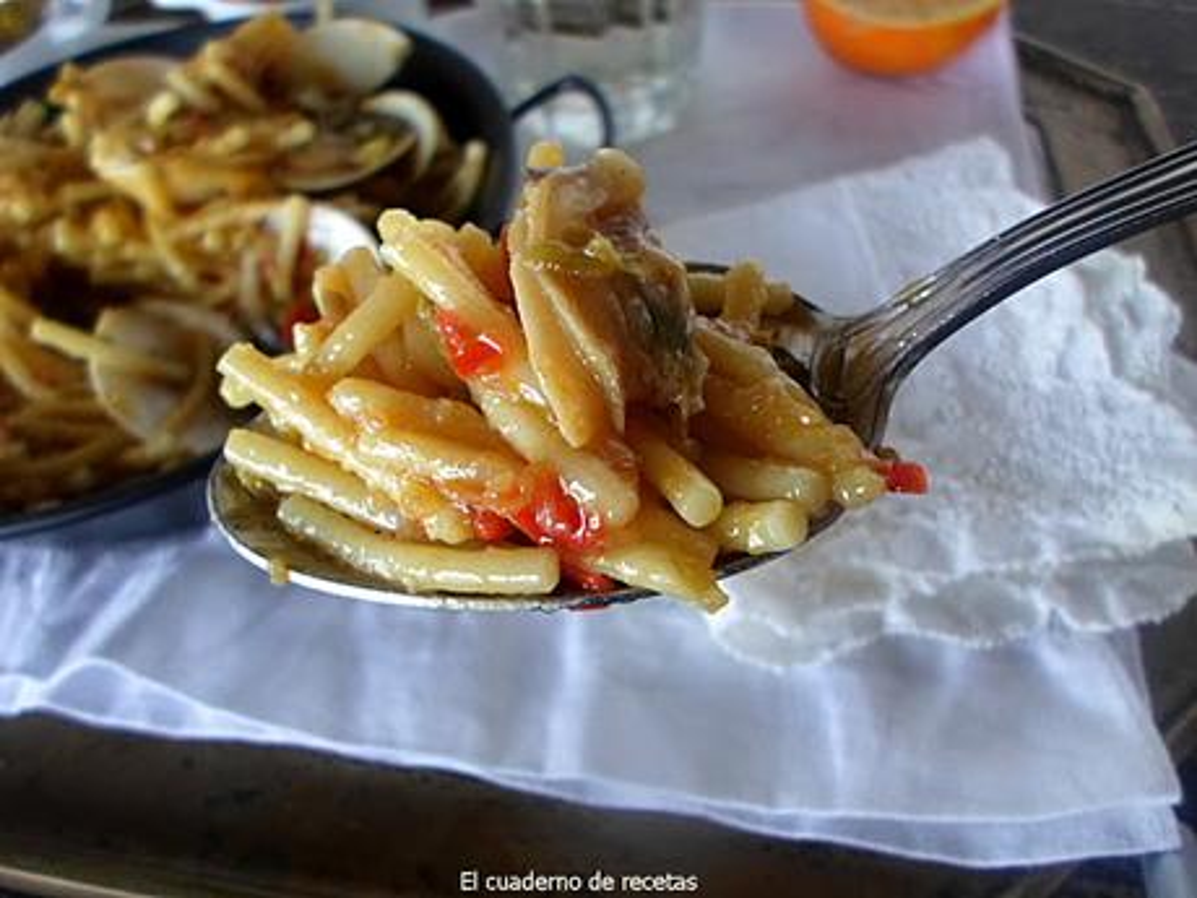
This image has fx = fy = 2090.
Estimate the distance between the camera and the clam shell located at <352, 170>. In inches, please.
17.1 inches

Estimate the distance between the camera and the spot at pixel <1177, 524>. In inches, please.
13.6 inches

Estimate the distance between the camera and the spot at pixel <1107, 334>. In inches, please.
14.7 inches

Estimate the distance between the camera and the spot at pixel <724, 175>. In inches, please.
18.1 inches

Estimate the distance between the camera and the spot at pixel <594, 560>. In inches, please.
11.8 inches

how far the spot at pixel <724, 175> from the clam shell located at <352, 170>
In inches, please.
3.3 inches

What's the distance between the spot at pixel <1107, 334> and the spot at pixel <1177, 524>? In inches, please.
1.7 inches

